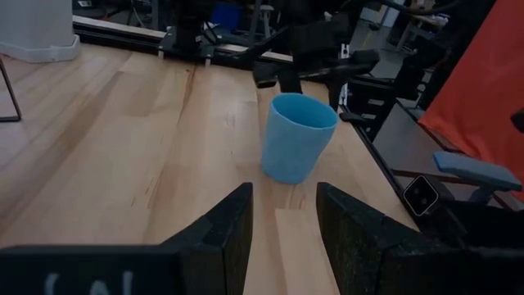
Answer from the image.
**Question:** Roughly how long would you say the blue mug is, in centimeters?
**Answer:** 12 centimetres

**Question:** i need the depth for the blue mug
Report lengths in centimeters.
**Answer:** 30 centimetres

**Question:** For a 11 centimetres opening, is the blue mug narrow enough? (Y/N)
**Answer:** Y

